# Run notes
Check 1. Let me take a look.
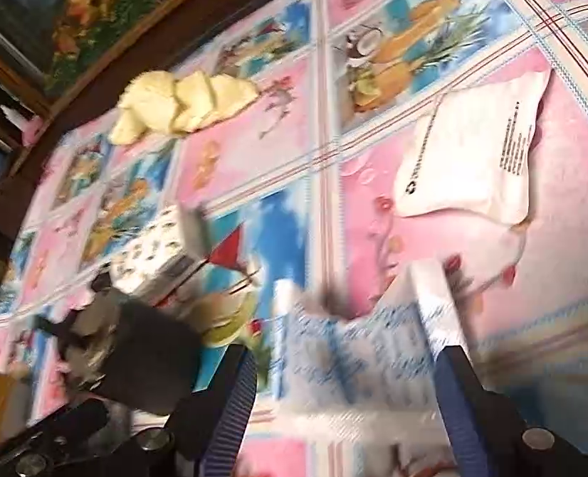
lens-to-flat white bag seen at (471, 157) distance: 169 millimetres.
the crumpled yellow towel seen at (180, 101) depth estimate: 376 millimetres.
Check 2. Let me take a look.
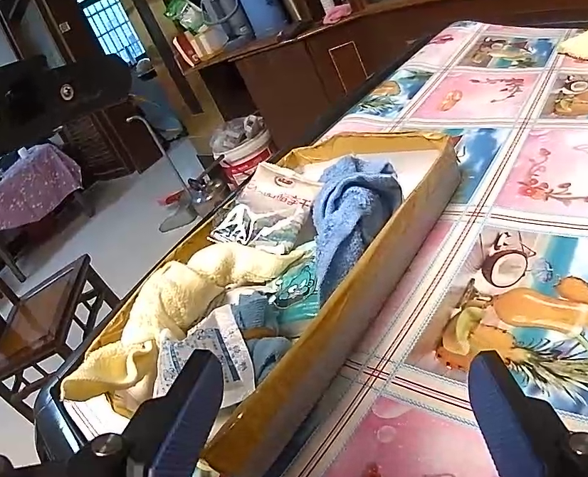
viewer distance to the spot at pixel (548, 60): 465 millimetres.
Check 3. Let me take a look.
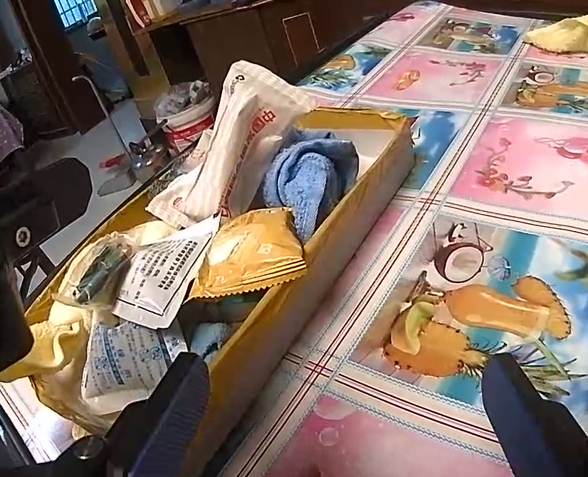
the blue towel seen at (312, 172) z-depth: 268 millimetres.
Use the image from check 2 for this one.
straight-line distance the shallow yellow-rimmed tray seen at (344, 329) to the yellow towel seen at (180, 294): 118 millimetres.
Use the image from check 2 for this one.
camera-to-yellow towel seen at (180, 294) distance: 293 millimetres.
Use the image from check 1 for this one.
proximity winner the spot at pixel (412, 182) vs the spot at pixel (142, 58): The spot at pixel (412, 182).
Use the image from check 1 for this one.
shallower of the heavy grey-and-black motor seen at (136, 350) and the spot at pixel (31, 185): The heavy grey-and-black motor seen at (136, 350).
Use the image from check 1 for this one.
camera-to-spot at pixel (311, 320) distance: 160 millimetres.
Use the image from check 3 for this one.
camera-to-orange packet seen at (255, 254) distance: 220 millimetres.
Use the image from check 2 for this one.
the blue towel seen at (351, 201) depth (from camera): 284 millimetres.
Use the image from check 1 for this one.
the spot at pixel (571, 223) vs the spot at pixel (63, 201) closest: The spot at pixel (571, 223).
